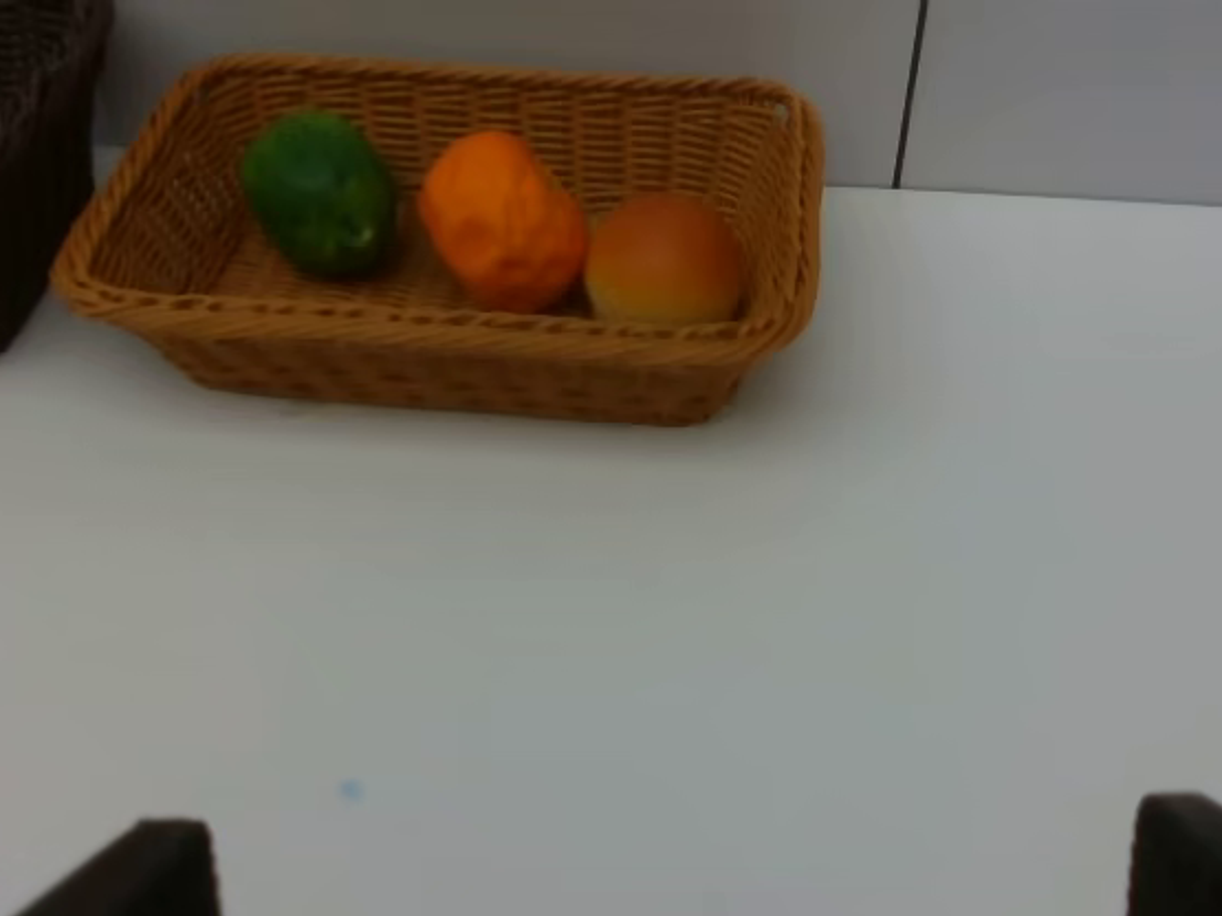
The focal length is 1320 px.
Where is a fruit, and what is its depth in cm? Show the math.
Location: (320, 190)
Edges: (266, 237), (379, 157)
Apparent size = √((379 - 266)² + (237 - 157)²) = 138 px
True size ≈ 5.7 cm
Distance from the camera = focal length × true size / apparent size = 1320 × 5.7 / 138 = 54.5 cm
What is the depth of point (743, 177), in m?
0.574
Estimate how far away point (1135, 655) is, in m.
0.421
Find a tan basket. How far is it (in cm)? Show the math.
Location: (434, 366)
Edges: (79, 219), (820, 258)
Apparent size = √((820 - 79)² + (258 - 219)²) = 742 px
True size ≈ 27.5 cm
Distance from the camera = focal length × true size / apparent size = 1320 × 27.5 / 742 = 48.9 cm
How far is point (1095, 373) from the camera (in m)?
0.518
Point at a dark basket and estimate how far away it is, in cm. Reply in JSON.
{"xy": [5, 219], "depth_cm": 51.6}
